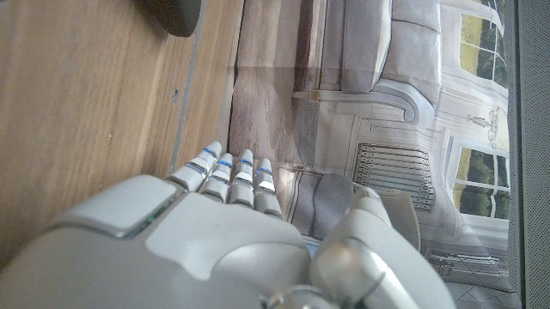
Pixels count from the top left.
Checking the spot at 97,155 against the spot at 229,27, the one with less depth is the spot at 97,155.
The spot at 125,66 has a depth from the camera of 133 mm.
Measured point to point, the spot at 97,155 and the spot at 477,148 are 782 mm apart.
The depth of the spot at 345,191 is 520 mm.
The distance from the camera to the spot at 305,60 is 496 mm.
